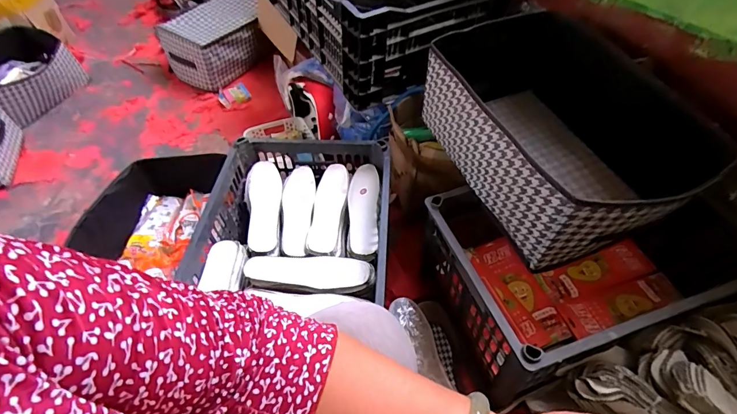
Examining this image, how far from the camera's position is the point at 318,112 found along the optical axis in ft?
3.722

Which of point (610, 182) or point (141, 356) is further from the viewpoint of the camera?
point (610, 182)

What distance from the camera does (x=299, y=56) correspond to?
4.683 ft

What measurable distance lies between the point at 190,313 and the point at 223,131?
47.19 inches

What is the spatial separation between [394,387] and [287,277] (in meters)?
0.489

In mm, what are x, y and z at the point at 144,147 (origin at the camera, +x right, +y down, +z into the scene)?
(-784, -208, 1378)

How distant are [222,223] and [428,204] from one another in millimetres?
427

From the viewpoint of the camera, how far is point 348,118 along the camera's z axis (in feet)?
3.463

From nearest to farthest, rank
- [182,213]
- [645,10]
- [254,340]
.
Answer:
[254,340]
[645,10]
[182,213]

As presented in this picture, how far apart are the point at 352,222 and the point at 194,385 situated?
0.571 meters

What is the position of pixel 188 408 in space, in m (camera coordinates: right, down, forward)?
(-0.120, 0.134, 0.261)

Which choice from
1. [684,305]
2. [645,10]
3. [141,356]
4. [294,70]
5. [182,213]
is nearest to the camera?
[141,356]

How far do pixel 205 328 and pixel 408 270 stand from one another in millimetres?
718

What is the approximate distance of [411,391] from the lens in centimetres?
29.3

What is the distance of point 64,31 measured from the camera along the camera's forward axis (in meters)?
2.183

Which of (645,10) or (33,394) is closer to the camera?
(33,394)

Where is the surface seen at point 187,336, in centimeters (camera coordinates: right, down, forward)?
(-11.8, 8.4, 25.5)

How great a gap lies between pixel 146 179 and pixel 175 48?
2.569ft

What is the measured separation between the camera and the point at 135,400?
22.9 cm

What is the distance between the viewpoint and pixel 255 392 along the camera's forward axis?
28.8cm

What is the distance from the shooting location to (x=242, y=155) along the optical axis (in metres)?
0.897

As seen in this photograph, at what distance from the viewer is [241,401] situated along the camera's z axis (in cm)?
28.5

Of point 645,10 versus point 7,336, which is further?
point 645,10
